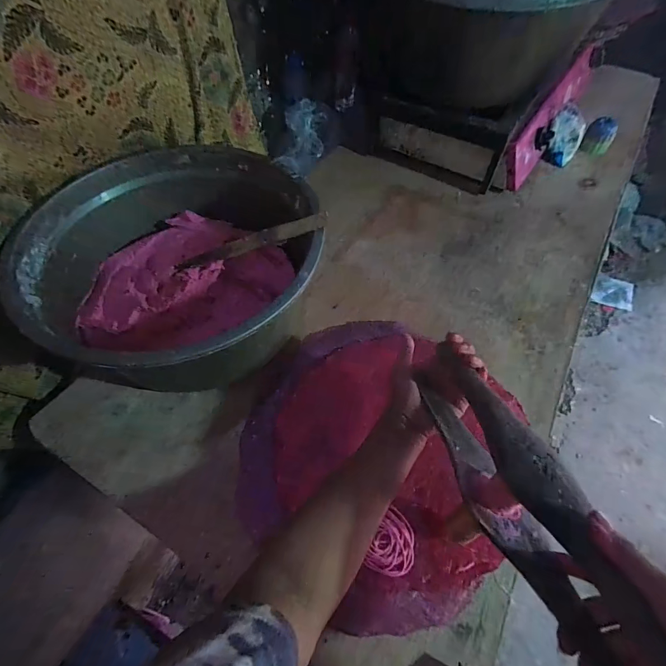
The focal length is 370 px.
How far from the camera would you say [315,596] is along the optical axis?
30.7 cm

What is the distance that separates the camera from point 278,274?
60.4 centimetres

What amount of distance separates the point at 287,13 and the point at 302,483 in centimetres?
104.1

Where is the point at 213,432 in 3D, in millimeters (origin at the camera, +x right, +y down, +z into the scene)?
(-171, 142, 512)

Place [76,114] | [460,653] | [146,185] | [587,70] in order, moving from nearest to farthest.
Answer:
[460,653] < [76,114] < [146,185] < [587,70]

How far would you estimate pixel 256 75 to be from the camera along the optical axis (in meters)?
0.896

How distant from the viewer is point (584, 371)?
1.681 m

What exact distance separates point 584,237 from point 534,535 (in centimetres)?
68.0

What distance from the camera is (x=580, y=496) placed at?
0.294 metres

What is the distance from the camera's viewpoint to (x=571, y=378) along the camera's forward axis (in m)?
1.663

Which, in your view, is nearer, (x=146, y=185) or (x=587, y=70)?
(x=146, y=185)

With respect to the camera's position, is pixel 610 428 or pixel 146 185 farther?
pixel 610 428

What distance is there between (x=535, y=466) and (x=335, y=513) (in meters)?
0.186

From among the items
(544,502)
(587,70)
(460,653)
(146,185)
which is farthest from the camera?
(587,70)

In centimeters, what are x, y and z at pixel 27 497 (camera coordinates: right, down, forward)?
(-57.1, 30.7, 66.0)

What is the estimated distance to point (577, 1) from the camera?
1.960 ft

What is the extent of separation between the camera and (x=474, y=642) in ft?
1.270

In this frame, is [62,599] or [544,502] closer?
[544,502]

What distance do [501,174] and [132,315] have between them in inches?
30.94

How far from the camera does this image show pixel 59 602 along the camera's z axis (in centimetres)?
81.8

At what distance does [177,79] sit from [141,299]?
0.350 metres

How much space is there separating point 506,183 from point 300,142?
501 mm

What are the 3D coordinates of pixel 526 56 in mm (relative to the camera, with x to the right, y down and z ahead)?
(326, -467, 646)
